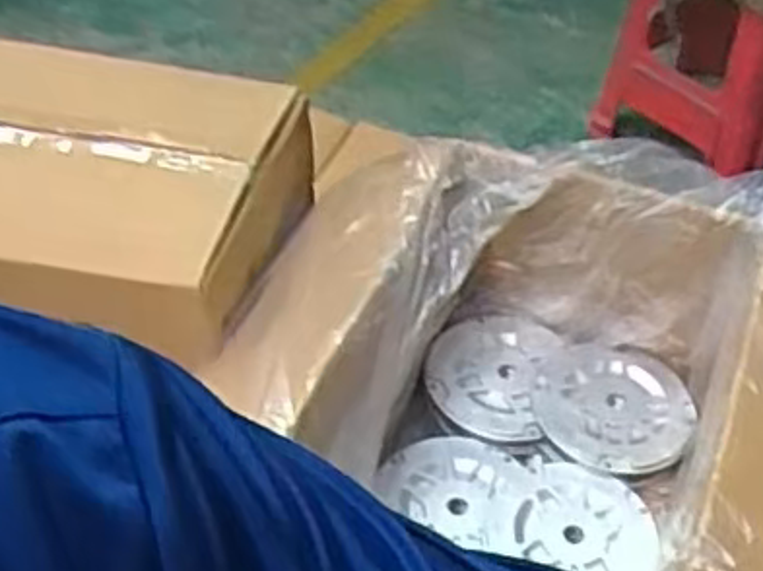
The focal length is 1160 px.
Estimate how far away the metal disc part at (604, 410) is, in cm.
98.5
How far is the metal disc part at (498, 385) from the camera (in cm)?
101.4
